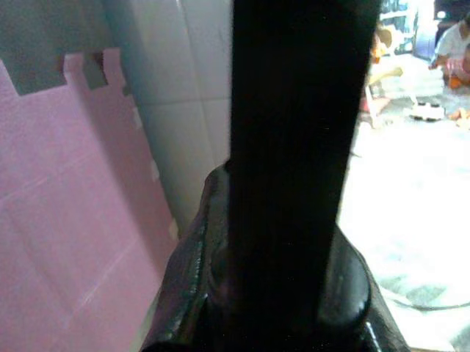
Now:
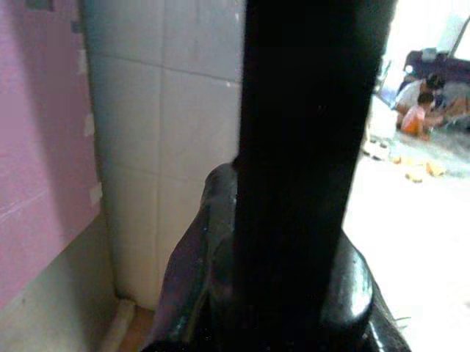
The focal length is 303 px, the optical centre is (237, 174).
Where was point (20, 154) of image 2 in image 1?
[112, 211]
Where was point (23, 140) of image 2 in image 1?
[111, 199]
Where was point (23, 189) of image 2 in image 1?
[120, 240]
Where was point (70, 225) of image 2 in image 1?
[161, 262]
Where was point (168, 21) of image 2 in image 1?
[198, 58]
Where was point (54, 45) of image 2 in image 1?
[114, 111]
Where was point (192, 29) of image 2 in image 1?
[221, 58]
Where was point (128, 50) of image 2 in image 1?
[168, 94]
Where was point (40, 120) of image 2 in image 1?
[119, 178]
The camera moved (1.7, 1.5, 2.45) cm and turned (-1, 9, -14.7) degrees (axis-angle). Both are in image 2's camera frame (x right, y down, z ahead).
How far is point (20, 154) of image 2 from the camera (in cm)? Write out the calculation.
In image 1: (112, 211)
Lens distortion: small
With the camera's turn undone = (112, 211) rotated by (1, -9, 14.7) degrees = (47, 167)
Disparity in x = 47 - 20 = 27 px
Pixels from centre = 47 - 237 = -190 px
Depth = (focal length · move right - pixels from centre · move ahead) / disparity = (303 · 1.7 - (-190) · 2.45) / 27 = (515.1 - (-465.5)) / 27 = 980.6 / 27 = 36.3 cm
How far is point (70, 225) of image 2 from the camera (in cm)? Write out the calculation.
In image 1: (161, 262)
Lens distortion: small
With the camera's turn undone = (161, 262) rotated by (1, -9, 14.7) degrees = (88, 232)
Disparity in x = 88 - 70 = 18 px
Pixels from centre = 88 - 237 = -149 px
Depth = (focal length · move right - pixels from centre · move ahead) / disparity = (303 · 1.7 - (-149) · 2.45) / 18 = (515.1 - (-365.05)) / 18 = 880.15 / 18 = 48.9 cm
